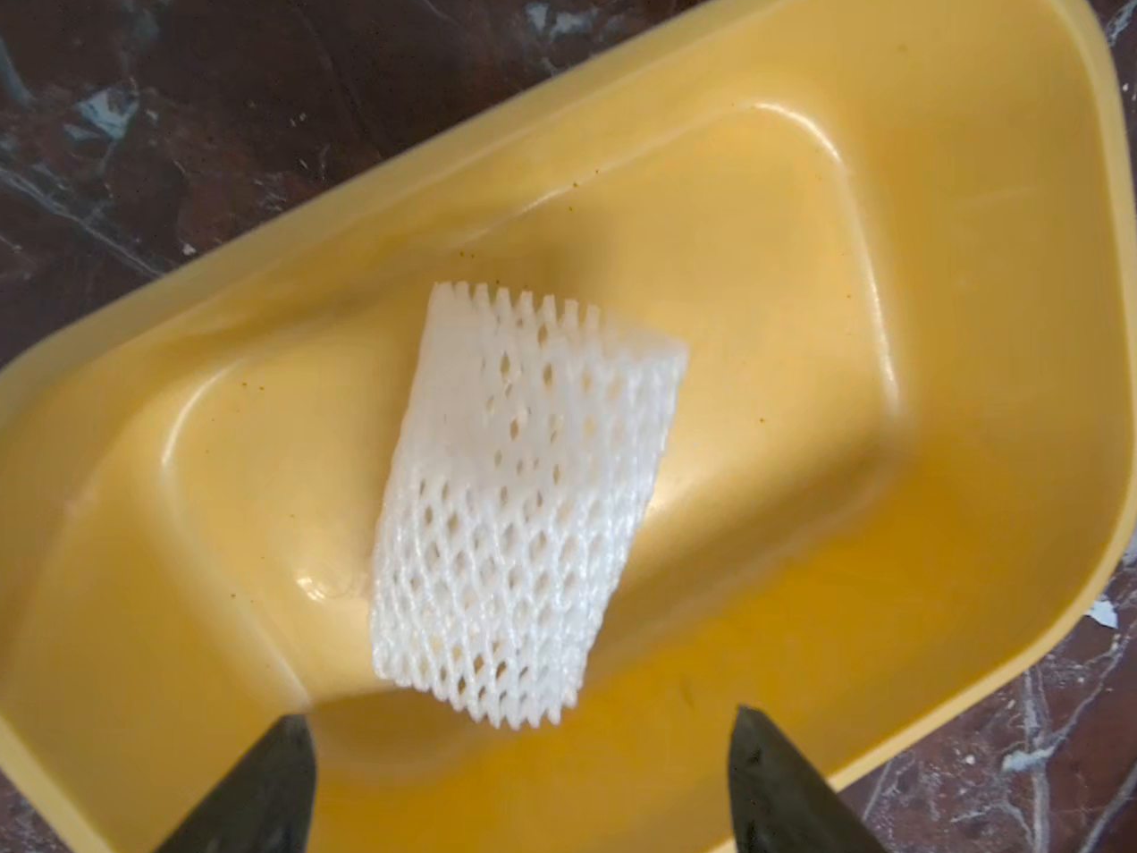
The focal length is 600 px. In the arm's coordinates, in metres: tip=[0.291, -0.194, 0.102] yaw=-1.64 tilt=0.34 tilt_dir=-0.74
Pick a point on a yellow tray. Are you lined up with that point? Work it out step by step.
Yellow tray: pixel (829, 181)
Spot straight below the gripper: (469, 574)
Offset right in the image ~ 0.113 m
Offset up in the image ~ 0.093 m
Image right, in the arm's axes = (cos(yaw), sin(yaw)) = (cos(-1.64), sin(-1.64)) = (-0.069, -0.998)
Image up, in the arm's axes = (-sin(yaw), cos(yaw)) = (0.998, -0.069)
Move = offset right * image right + offset up * image up = 0.113 * (-0.069, -0.998) + 0.093 * (0.998, -0.069) = (0.085, -0.119) m
Goal = tip + move = (0.291, -0.194) + (0.085, -0.119) = (0.376, -0.313) m
Length of the move = sqrt(0.085**2 + (-0.119)**2) = 0.146 m
Lined up (within 0.02 m)? 0.146 >= 0.02, so no
